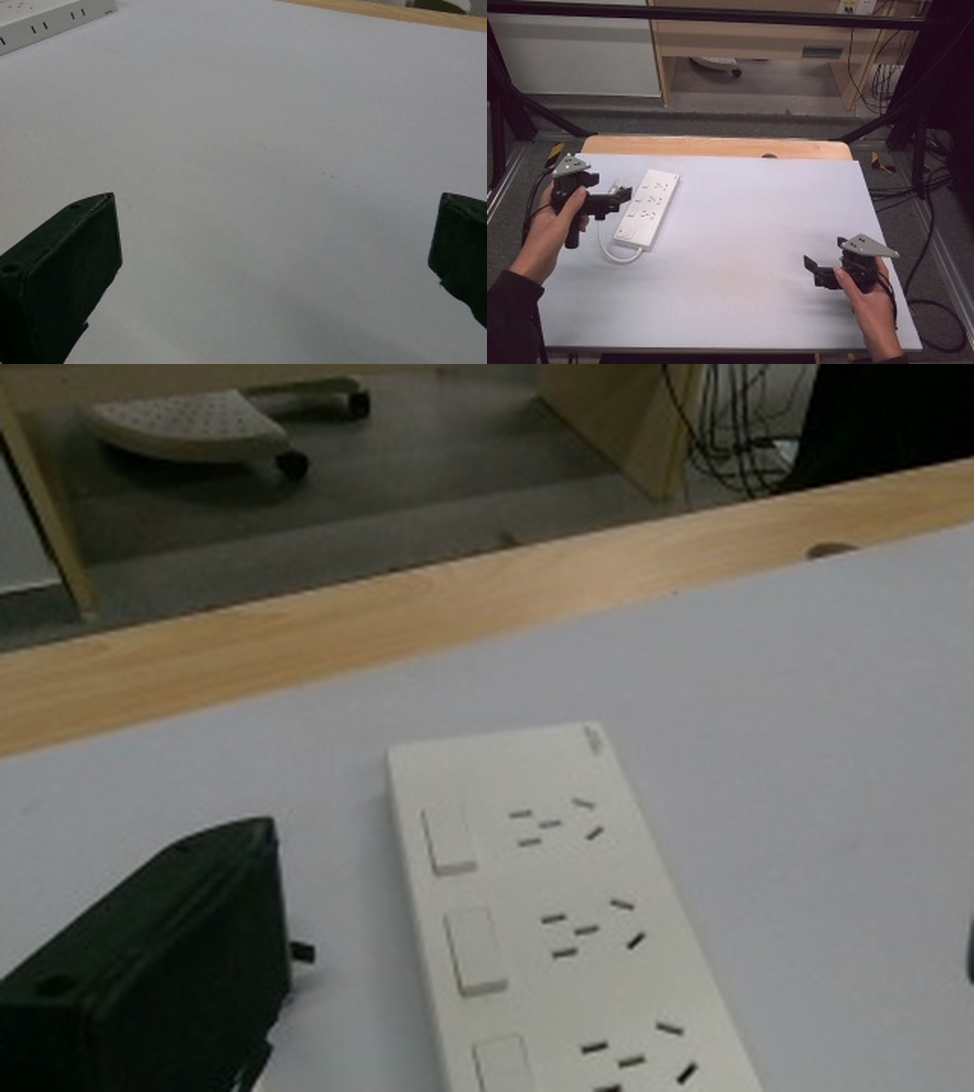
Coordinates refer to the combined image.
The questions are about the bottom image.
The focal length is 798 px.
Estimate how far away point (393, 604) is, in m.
0.43
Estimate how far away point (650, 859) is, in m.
0.27
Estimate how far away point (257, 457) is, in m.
1.60
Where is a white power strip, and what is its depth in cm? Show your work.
Pixel: (576, 983)
Opposite edges: (437, 1027), (707, 975)
Size in pixels = sqrt((707 - 437)^2 + (1027 - 975)^2) = 275 px
Actual size ≈ 8.3 cm
Distance = focal length * actual size / size in pixels = 798 * 8.3 / 275 = 24.1 cm
